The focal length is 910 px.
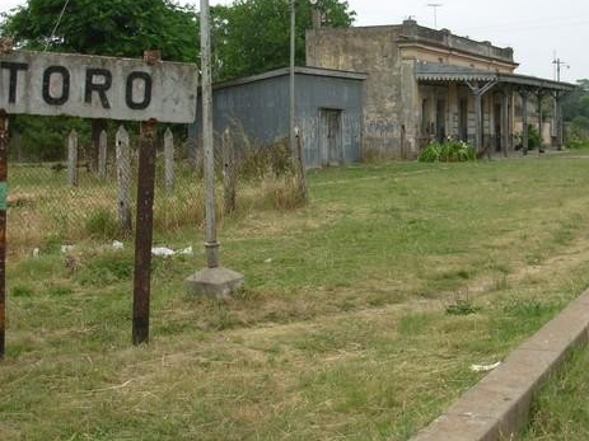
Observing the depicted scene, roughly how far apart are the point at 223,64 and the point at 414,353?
59.0 meters

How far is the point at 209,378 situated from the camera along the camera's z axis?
5160 millimetres

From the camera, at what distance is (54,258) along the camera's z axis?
9433 mm

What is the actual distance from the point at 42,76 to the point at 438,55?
112ft

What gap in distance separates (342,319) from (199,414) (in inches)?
99.5

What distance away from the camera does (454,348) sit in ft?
19.0

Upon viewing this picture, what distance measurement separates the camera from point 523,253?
10115 millimetres

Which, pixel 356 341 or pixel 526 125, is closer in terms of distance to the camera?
pixel 356 341

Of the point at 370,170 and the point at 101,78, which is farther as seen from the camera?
the point at 370,170

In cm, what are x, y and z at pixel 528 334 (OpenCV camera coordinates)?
(152, 75, 588)

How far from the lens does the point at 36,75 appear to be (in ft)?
18.1

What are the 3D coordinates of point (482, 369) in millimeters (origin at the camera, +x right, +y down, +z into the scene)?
(1054, 833, 5081)

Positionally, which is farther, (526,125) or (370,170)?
(526,125)

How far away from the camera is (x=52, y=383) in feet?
16.7

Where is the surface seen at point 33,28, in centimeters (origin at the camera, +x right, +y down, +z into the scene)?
(-840, -621, 2982)

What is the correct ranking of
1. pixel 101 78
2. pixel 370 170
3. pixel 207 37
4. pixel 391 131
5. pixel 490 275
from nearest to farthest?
pixel 101 78
pixel 207 37
pixel 490 275
pixel 370 170
pixel 391 131

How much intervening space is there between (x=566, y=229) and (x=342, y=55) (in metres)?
25.2

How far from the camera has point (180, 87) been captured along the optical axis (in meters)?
5.98

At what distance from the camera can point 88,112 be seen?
5.66 metres

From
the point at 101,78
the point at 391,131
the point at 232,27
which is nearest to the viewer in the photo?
the point at 101,78

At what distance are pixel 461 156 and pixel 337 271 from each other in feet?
78.7

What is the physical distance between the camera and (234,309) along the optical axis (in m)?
7.14

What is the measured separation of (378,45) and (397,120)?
10.8ft
